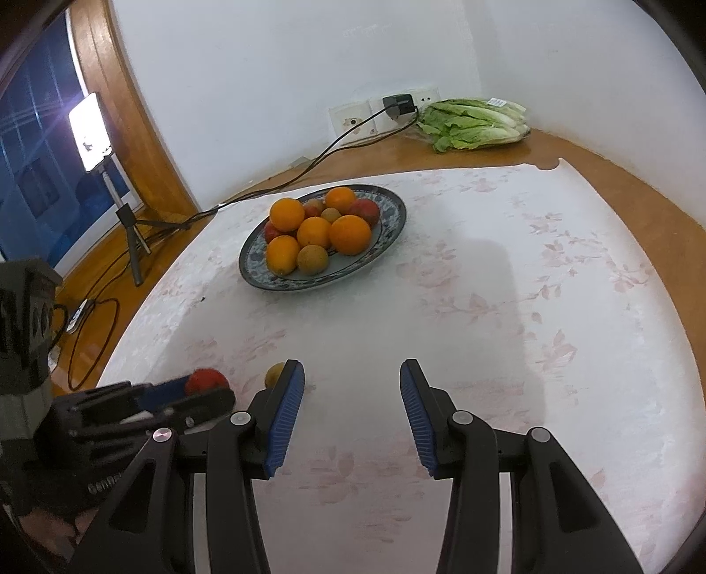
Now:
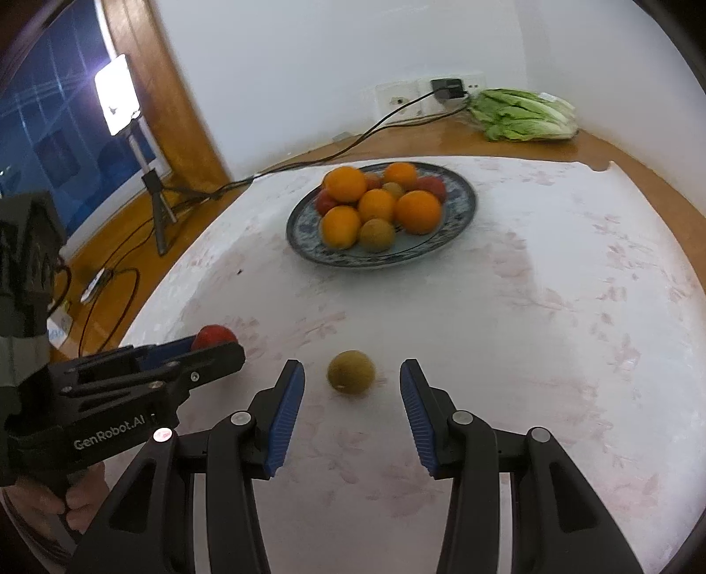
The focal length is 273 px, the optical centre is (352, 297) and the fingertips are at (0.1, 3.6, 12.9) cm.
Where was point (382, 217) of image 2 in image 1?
[317, 242]
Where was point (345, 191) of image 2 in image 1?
[285, 221]
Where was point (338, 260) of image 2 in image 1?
[280, 284]
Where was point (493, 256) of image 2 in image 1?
[420, 269]
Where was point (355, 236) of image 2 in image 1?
[294, 262]
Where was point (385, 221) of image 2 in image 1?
[319, 246]
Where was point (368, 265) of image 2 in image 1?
[305, 287]
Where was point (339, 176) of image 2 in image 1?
[279, 208]
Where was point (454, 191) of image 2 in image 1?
[389, 210]
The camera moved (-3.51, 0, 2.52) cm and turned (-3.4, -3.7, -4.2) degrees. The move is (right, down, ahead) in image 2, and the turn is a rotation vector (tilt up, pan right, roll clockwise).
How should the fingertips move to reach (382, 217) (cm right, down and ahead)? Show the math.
Same point in image 1: (317, 242)
Lens distortion: small
Without the rotation = (317, 242) rotated by (3.4, 3.7, 4.2) degrees = (339, 223)
Shift in x = 339 - 382 = -43 px
Pixels from centre = 339 - 352 = -13 px
Depth = (focal length * move right - pixels from centre * move ahead) / shift = (273 * (-3.51) - (-13) * 2.52) / (-43) = (-958.23 - (-32.76)) / (-43) = -925.47 / (-43) = 21.5 cm
Right of the camera ≈ 2.5 cm
Down from the camera ≈ -6.6 cm
Offset = (right, down, depth) - fingertips = (2.5, -6.6, 21.5) - (0.1, 3.6, 12.9) = (2.4, -10.2, 8.6) cm
Between the fingers? no
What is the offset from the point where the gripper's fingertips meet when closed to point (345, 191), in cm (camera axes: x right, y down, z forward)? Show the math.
Same point in image 1: (285, 221)
Lens distortion: too large to triangulate
Depth ≈ 21.1 cm
Right of the camera ≈ -0.6 cm
Down from the camera ≈ -8.7 cm
Offset = (right, down, depth) - fingertips = (-0.6, -8.7, 21.1) - (0.1, 3.6, 12.9) = (-0.7, -12.3, 8.2) cm
Between the fingers? no
